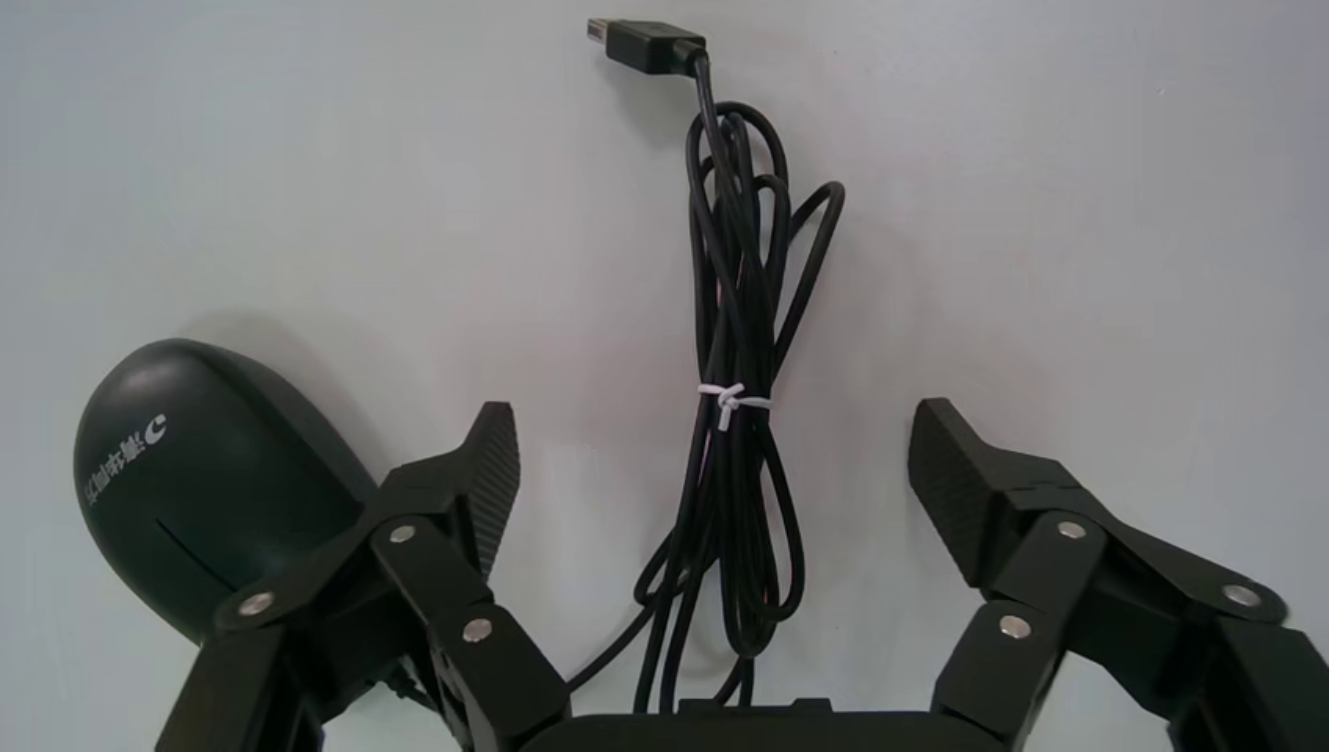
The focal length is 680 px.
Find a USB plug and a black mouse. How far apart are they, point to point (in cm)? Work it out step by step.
USB plug: pixel (643, 46), depth ≈ 15.2 cm
Black mouse: pixel (188, 470), depth ≈ 17.5 cm
Offset in the image plane ≈ 15.4 cm
Depth offset = 17.5 − 15.2 = 2.3 cm
Total distance = √(offset in the image plane² + depth offset²) = √(15.4² + 2.3²) = 15.6 cm
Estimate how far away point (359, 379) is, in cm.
19.2
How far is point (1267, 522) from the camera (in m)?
0.15
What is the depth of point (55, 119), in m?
0.21
